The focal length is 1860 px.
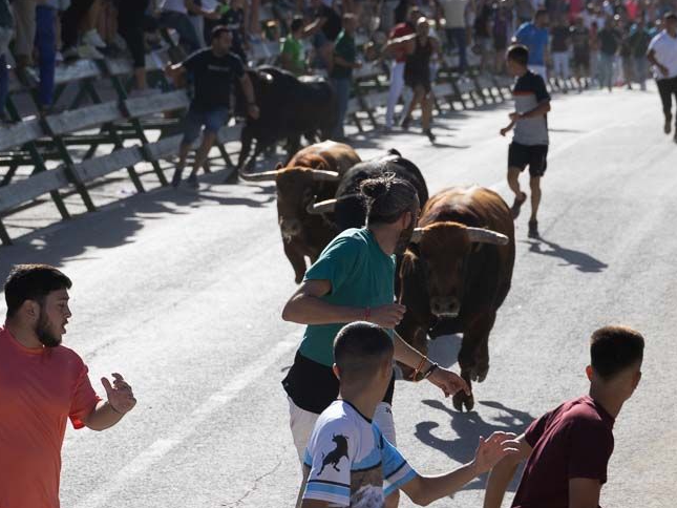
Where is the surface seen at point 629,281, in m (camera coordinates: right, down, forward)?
(2.64, 0.25, 16.90)

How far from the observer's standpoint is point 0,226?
18419 mm

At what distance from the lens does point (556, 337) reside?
1439cm

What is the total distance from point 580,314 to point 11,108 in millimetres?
7910

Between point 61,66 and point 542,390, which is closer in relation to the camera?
point 542,390

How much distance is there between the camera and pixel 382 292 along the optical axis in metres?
7.75

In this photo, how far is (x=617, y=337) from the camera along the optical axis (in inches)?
250

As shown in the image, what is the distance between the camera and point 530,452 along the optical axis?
21.3 feet

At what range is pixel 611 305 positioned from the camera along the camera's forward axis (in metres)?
15.7

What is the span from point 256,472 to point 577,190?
539 inches

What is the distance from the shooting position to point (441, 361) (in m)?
13.7

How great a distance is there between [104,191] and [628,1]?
39.9 metres

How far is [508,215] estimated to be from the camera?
13659 millimetres

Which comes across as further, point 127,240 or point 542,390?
point 127,240

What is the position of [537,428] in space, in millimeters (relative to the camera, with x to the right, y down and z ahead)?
(699, 612, 6534)

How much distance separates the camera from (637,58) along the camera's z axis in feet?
179

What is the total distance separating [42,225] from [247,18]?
32.3 feet

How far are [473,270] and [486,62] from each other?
30965 millimetres

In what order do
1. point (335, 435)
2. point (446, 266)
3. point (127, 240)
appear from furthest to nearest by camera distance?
point (127, 240)
point (446, 266)
point (335, 435)

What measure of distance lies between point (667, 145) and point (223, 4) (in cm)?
820

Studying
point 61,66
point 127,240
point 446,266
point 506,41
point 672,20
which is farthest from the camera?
point 506,41

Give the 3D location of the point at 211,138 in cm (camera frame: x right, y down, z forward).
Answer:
(-158, -145, 2315)

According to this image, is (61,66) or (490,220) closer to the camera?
(490,220)
